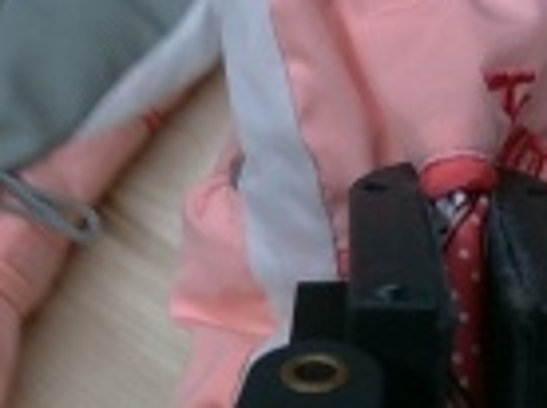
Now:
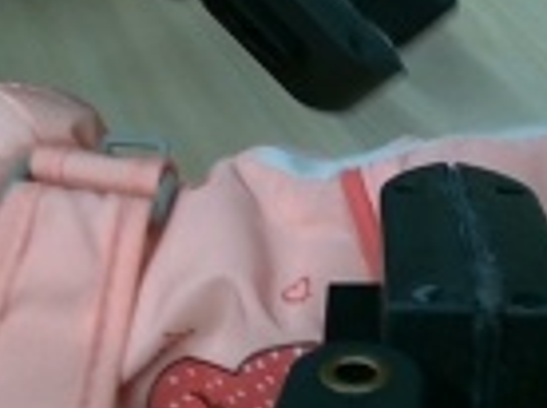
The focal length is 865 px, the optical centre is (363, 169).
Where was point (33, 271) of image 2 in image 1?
out of view
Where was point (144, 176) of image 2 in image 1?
moved
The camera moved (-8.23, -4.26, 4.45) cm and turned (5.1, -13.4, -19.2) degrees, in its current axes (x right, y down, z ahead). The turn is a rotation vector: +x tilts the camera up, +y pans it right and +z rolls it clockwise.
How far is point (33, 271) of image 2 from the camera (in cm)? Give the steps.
Same point in image 1: out of view, so can't triangulate
Estimated depth ≈ 10.5 cm
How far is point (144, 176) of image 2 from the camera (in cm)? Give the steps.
Same point in image 1: it moved, so can't triangulate
Estimated depth ≈ 11.9 cm
